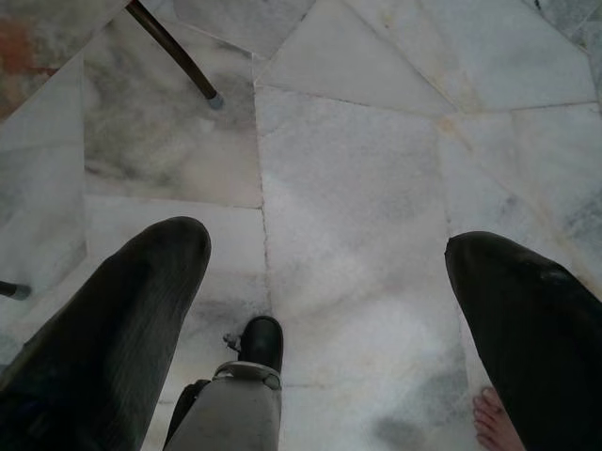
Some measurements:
Of the pair the pale marble floor near x=376, y=140 and the black board leg near x=174, y=48, the one farther out is the pale marble floor.
Looking through the camera, the point at x=394, y=436 is about 62.8 cm away.
In the depth comparison of the point at x=380, y=99 and the point at x=467, y=280, the closer one is the point at x=467, y=280.
The point at x=394, y=436 and the pale marble floor near x=376, y=140 are 50.3 cm apart.
The straight-line distance between the point at x=467, y=280 and the black board leg near x=174, y=48 is 58.5 cm.
The camera sees the point at x=71, y=177 at a depth of 66.4 cm.
